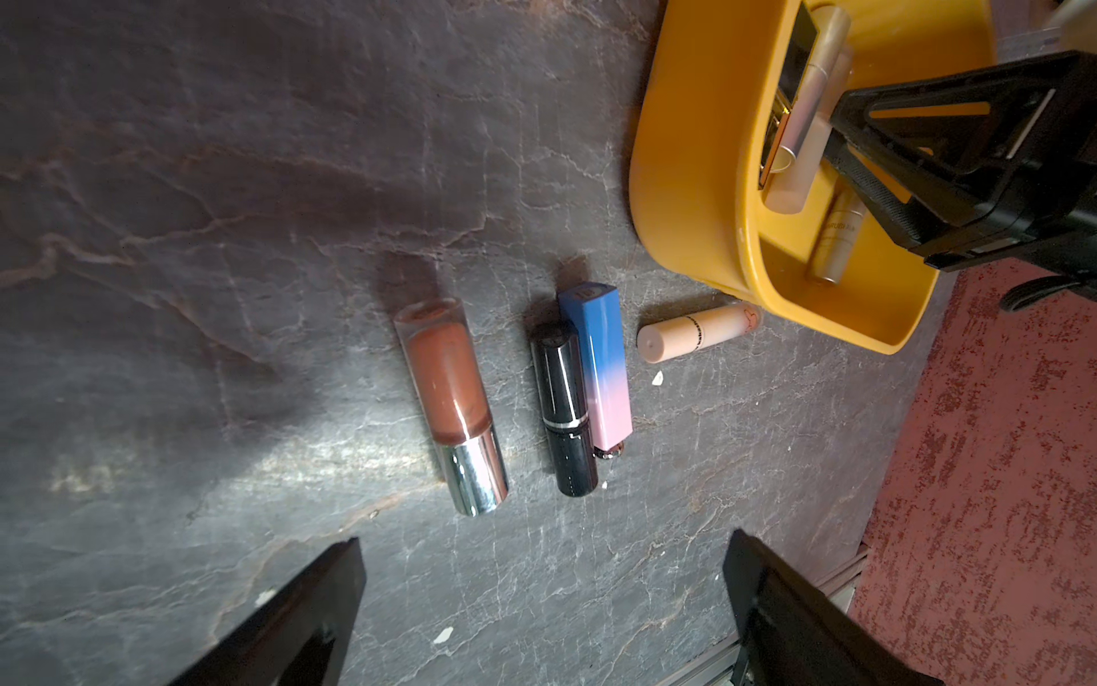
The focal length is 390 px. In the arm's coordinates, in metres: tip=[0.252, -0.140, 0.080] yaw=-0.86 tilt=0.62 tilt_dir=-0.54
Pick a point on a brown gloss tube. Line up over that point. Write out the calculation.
Brown gloss tube: pixel (452, 398)
Spot straight below the gripper: (464, 459)
Offset right in the picture ≈ -0.002 m
Offset up in the picture ≈ 0.022 m
Picture right, in the arm's axes = (cos(yaw), sin(yaw)) = (cos(-0.86), sin(-0.86)) = (0.652, -0.758)
Picture up, in the arm's axes = (-sin(yaw), cos(yaw)) = (0.758, 0.652)
Move = offset right · picture right + offset up · picture up = -0.002 · (0.652, -0.758) + 0.022 · (0.758, 0.652) = (0.015, 0.016) m
Target = tip + move = (0.252, -0.140) + (0.015, 0.016) = (0.267, -0.124) m
Length of the move = √(0.015² + 0.016²) = 0.022 m
Lined up already (within 0.02 m)? 0.022 ≥ 0.02, so no
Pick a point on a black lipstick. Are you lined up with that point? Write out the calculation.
Black lipstick: pixel (564, 409)
Spot straight below the gripper: (464, 459)
Offset right in the picture ≈ 0.045 m
Offset up in the picture ≈ 0.005 m
Picture right, in the arm's axes = (cos(yaw), sin(yaw)) = (cos(-0.86), sin(-0.86)) = (0.652, -0.758)
Picture up, in the arm's axes = (-sin(yaw), cos(yaw)) = (0.758, 0.652)
Move = offset right · picture right + offset up · picture up = 0.045 · (0.652, -0.758) + 0.005 · (0.758, 0.652) = (0.033, -0.031) m
Target = tip + move = (0.252, -0.140) + (0.033, -0.031) = (0.285, -0.171) m
Length of the move = √(0.033² + (-0.031)²) = 0.045 m
Lined up (within 0.02 m)? 0.045 ≥ 0.02, so no
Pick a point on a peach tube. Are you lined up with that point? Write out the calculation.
Peach tube: pixel (695, 329)
Spot straight below the gripper: (464, 459)
Offset right in the picture ≈ 0.130 m
Offset up in the picture ≈ 0.024 m
Picture right, in the arm's axes = (cos(yaw), sin(yaw)) = (cos(-0.86), sin(-0.86)) = (0.652, -0.758)
Picture up, in the arm's axes = (-sin(yaw), cos(yaw)) = (0.758, 0.652)
Move = offset right · picture right + offset up · picture up = 0.130 · (0.652, -0.758) + 0.024 · (0.758, 0.652) = (0.103, -0.083) m
Target = tip + move = (0.252, -0.140) + (0.103, -0.083) = (0.355, -0.223) m
Length of the move = √(0.103² + (-0.083)²) = 0.132 m
Lined up (within 0.02 m)? 0.132 ≥ 0.02, so no
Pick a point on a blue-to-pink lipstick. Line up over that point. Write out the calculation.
Blue-to-pink lipstick: pixel (596, 362)
Spot straight below the gripper: (464, 459)
Offset right in the picture ≈ 0.061 m
Offset up in the picture ≈ 0.022 m
Picture right, in the arm's axes = (cos(yaw), sin(yaw)) = (cos(-0.86), sin(-0.86)) = (0.652, -0.758)
Picture up, in the arm's axes = (-sin(yaw), cos(yaw)) = (0.758, 0.652)
Move = offset right · picture right + offset up · picture up = 0.061 · (0.652, -0.758) + 0.022 · (0.758, 0.652) = (0.056, -0.032) m
Target = tip + move = (0.252, -0.140) + (0.056, -0.032) = (0.308, -0.172) m
Length of the move = √(0.056² + (-0.032)²) = 0.064 m
Lined up already (within 0.02 m)? 0.064 ≥ 0.02, so no
